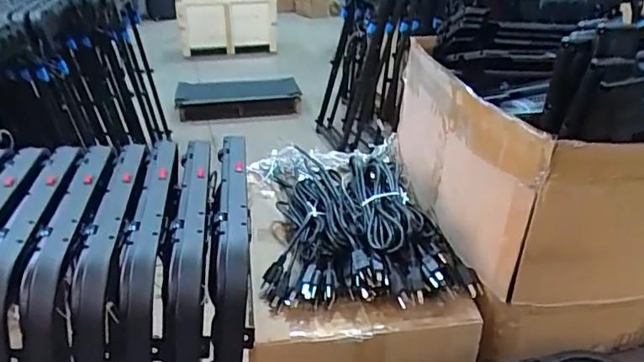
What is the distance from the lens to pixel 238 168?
36.91 inches

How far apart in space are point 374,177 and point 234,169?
275 mm

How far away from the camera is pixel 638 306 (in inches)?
31.97

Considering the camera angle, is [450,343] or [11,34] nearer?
[450,343]

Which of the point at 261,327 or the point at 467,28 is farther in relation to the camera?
the point at 467,28

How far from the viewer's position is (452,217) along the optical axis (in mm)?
929

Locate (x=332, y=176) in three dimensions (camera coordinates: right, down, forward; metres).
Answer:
(0.021, -0.009, 1.068)

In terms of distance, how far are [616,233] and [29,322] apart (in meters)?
0.82

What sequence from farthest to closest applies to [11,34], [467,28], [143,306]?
[11,34]
[467,28]
[143,306]

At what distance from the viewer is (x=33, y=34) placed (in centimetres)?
242.8

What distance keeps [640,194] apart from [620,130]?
0.386 feet

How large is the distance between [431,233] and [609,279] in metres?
0.26

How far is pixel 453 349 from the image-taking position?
80.8 cm

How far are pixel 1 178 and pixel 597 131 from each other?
915 millimetres

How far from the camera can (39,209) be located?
0.84m

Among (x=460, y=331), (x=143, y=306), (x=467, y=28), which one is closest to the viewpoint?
(x=143, y=306)

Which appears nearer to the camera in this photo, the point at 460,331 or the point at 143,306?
the point at 143,306

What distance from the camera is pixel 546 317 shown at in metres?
0.81

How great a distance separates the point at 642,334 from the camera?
85.6cm

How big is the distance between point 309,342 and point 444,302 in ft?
0.73

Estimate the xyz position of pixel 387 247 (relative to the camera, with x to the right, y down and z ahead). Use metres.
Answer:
(0.101, 0.104, 0.832)

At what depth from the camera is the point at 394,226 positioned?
861mm

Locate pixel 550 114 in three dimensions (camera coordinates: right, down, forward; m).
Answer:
(0.309, -0.090, 0.724)
